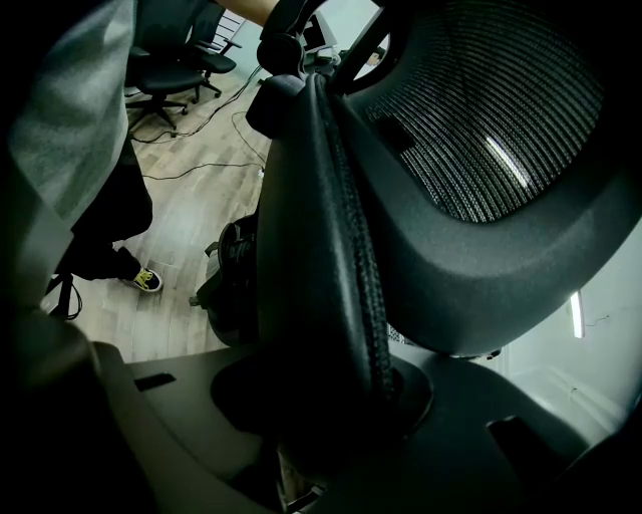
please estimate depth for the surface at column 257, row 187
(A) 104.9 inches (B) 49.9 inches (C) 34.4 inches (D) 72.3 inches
(B) 49.9 inches

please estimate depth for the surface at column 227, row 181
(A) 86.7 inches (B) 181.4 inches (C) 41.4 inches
(C) 41.4 inches

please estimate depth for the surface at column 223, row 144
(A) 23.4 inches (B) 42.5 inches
(B) 42.5 inches

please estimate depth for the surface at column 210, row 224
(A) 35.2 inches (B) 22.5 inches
(A) 35.2 inches

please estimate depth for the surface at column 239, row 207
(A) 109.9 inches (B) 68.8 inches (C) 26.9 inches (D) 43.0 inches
(D) 43.0 inches

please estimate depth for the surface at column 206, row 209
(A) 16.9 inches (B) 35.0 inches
(B) 35.0 inches

